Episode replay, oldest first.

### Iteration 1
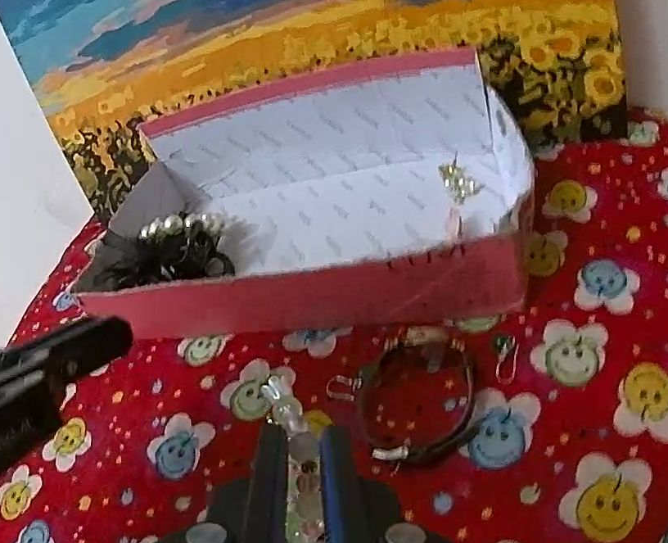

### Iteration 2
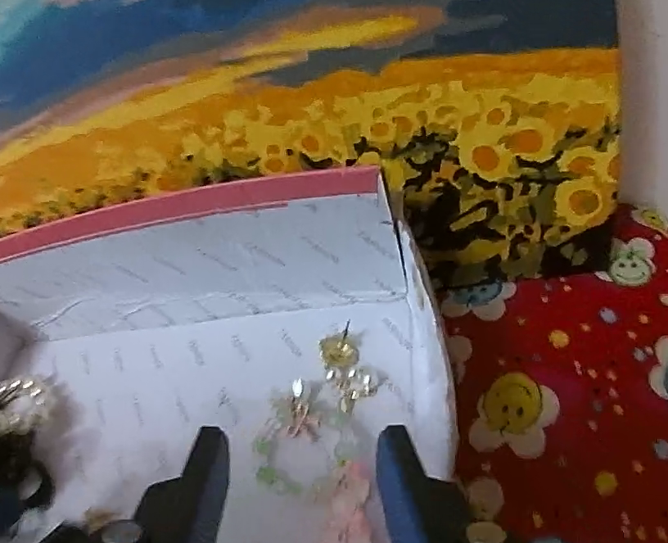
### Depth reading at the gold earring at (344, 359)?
~0.228 m.

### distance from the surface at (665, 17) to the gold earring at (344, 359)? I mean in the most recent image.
~0.246 m.

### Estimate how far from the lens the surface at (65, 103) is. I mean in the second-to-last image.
~0.395 m.

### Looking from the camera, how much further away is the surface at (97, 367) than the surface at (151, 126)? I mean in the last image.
~0.057 m.

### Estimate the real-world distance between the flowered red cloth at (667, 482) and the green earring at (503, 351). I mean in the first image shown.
~0.100 m.

